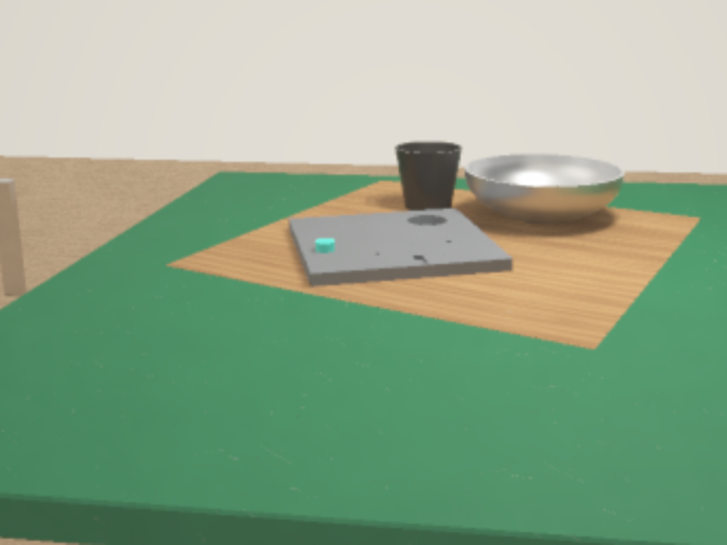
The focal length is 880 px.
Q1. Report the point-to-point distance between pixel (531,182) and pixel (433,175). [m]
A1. 0.146 metres.

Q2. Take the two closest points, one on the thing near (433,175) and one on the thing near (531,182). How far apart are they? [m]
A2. 0.013 metres.

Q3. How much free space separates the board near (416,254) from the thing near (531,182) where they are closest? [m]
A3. 0.026 metres.

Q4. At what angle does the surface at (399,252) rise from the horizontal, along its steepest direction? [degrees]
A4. 0 deg.

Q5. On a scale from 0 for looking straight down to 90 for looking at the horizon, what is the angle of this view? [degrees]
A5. 71 deg.

